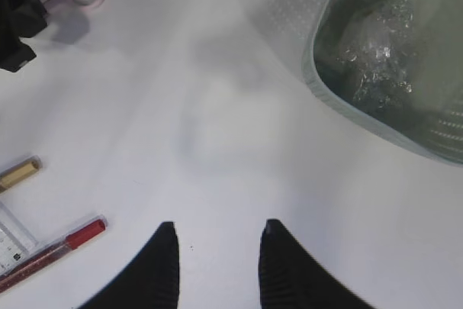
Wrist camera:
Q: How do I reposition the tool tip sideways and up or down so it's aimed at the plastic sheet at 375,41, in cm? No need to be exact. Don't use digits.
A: right thirteen centimetres, up three centimetres
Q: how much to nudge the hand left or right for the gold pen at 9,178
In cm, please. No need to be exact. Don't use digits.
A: left eighteen centimetres
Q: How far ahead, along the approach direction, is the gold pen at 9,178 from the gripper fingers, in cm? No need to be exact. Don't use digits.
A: twenty centimetres
